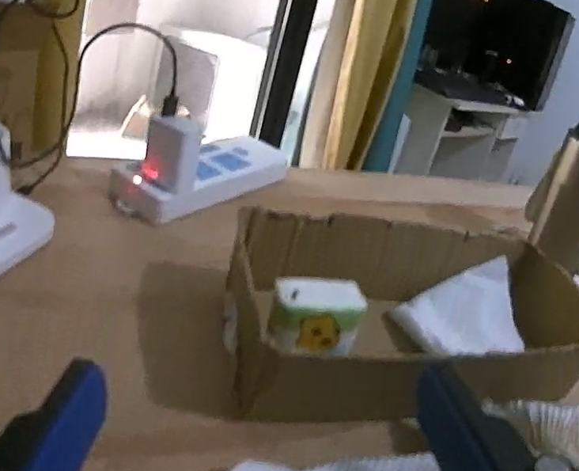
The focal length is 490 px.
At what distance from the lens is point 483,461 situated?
0.257 feet

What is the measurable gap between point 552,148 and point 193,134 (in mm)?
2129

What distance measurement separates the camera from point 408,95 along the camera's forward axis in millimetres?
1345

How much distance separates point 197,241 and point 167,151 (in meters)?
0.077

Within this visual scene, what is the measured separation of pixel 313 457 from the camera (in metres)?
0.244

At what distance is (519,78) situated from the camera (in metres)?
1.737

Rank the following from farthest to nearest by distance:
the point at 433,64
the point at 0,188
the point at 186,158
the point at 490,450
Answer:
the point at 433,64 > the point at 186,158 > the point at 0,188 > the point at 490,450

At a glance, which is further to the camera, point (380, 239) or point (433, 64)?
point (433, 64)

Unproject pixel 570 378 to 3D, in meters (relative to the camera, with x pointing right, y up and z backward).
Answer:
(0.207, -0.102, -0.300)

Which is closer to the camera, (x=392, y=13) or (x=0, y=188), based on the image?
(x=0, y=188)

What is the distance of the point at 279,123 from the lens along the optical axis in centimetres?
141.2

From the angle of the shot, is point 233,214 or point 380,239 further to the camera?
point 233,214

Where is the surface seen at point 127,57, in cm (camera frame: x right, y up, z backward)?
(-85.3, 95.8, -237.0)

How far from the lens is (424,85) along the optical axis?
1.327m

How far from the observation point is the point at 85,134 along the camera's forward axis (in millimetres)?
2261

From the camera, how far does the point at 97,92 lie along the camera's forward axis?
2405 mm

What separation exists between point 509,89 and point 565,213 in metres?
1.543

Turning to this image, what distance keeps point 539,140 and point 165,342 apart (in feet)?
7.242

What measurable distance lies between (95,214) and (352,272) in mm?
216

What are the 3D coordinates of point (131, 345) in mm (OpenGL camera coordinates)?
(-95, -67, -278)

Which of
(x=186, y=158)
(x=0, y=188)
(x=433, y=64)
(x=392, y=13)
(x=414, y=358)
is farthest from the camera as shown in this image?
(x=433, y=64)

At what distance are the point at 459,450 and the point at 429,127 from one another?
1380 millimetres

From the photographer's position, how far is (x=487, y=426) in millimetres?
87
